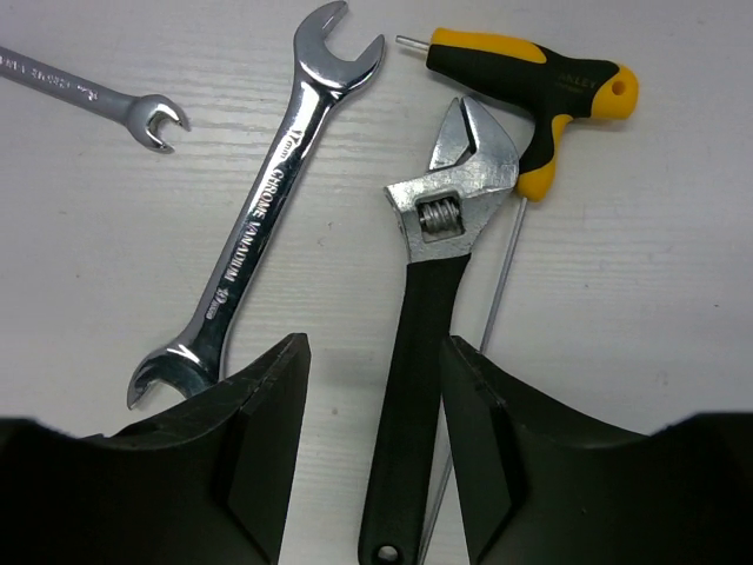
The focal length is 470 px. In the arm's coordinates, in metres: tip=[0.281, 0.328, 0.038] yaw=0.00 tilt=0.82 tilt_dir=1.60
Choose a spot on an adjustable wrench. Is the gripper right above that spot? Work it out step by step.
Adjustable wrench: at (421, 353)
Going straight down, the gripper lands at: (376, 331)
Offset right in the image ≈ 0.017 m
Offset up in the image ≈ -0.008 m
Image right, in the arm's axes = (cos(yaw), sin(yaw)) = (cos(0.00), sin(0.00)) = (1.000, 0.000)
Image up, in the arm's axes = (-sin(yaw), cos(yaw)) = (0.000, 1.000)
Move = offset right · image right + offset up · image up = 0.017 · (1.000, 0.000) + (-0.008) · (0.000, 1.000) = (0.017, -0.008) m
Goal = tip + move = (0.281, 0.328) + (0.017, -0.008) = (0.298, 0.320) m
Length of the move = √(0.017² + (-0.008)²) = 0.019 m
Lined up (within 0.02 m)? 0.019 < 0.02, so yes
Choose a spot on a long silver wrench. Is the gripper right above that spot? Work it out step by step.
Long silver wrench: at (265, 200)
Going straight down, the gripper lands at: (376, 331)
Offset right in the image ≈ -0.043 m
Offset up in the image ≈ 0.051 m
Image right, in the arm's axes = (cos(yaw), sin(yaw)) = (cos(0.00), sin(0.00)) = (1.000, 0.000)
Image up, in the arm's axes = (-sin(yaw), cos(yaw)) = (0.000, 1.000)
Move = offset right · image right + offset up · image up = -0.043 · (1.000, 0.000) + 0.051 · (0.000, 1.000) = (-0.043, 0.051) m
Goal = tip + move = (0.281, 0.328) + (-0.043, 0.051) = (0.238, 0.379) m
Length of the move = √((-0.043)² + 0.051²) = 0.067 m
Lined up (within 0.02 m)? 0.067 ≥ 0.02, so no
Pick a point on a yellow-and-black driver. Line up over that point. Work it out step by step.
Yellow-and-black driver: at (530, 77)
Going straight down, the gripper lands at: (376, 331)
Offset right in the image ≈ 0.055 m
Offset up in the image ≈ 0.092 m
Image right, in the arm's axes = (cos(yaw), sin(yaw)) = (cos(0.00), sin(0.00)) = (1.000, 0.000)
Image up, in the arm's axes = (-sin(yaw), cos(yaw)) = (0.000, 1.000)
Move = offset right · image right + offset up · image up = 0.055 · (1.000, 0.000) + 0.092 · (0.000, 1.000) = (0.055, 0.092) m
Goal = tip + move = (0.281, 0.328) + (0.055, 0.092) = (0.336, 0.420) m
Length of the move = √(0.055² + 0.092²) = 0.107 m
Lined up to begin with (within 0.02 m)? 0.107 ≥ 0.02, so no
